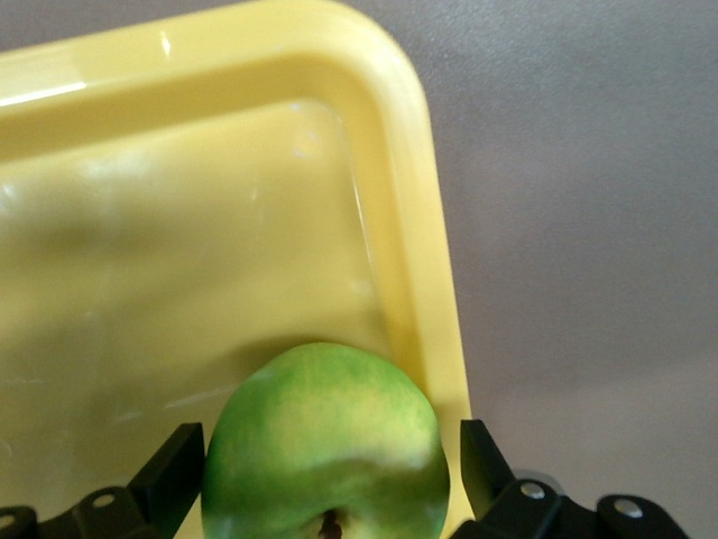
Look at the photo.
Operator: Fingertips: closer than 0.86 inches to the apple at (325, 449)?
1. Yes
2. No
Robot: 2.
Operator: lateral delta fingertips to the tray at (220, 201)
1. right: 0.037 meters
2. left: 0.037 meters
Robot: 2.
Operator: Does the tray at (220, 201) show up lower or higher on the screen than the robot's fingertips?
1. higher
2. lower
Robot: 1.
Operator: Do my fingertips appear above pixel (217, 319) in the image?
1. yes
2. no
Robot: 2.
